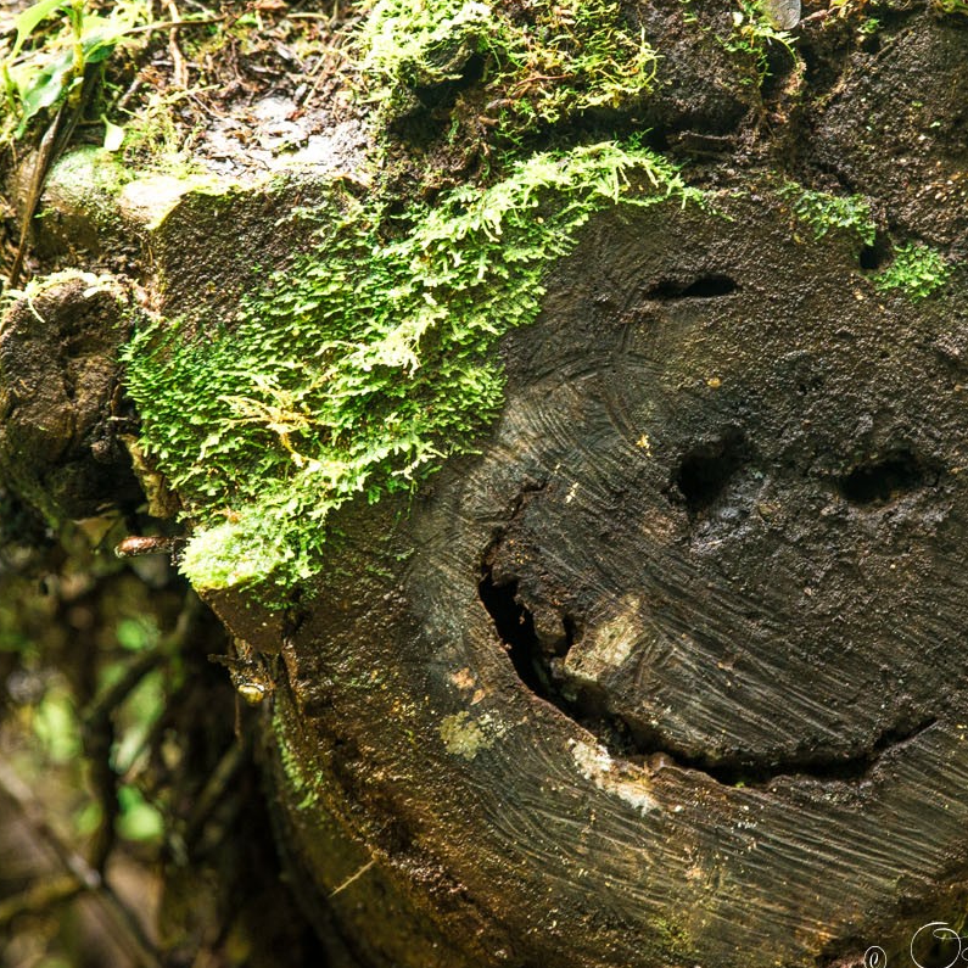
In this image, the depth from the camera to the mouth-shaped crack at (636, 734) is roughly 43.6 cm.
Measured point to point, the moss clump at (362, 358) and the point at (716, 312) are 10.7 cm apart.
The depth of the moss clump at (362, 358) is 42.6 cm.
